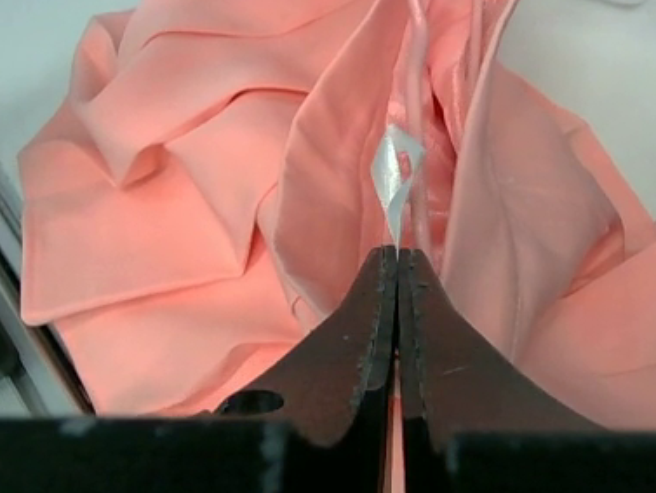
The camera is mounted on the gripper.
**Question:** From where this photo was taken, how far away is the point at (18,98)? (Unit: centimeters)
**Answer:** 45.1 cm

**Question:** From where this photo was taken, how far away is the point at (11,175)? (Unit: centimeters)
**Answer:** 41.9 cm

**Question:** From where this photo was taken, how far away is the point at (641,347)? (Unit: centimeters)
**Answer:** 29.9 cm

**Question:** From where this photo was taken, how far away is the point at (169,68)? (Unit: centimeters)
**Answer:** 33.8 cm

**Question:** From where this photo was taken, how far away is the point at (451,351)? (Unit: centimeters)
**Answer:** 9.6 cm

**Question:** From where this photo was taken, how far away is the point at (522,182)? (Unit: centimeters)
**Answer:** 31.2 cm

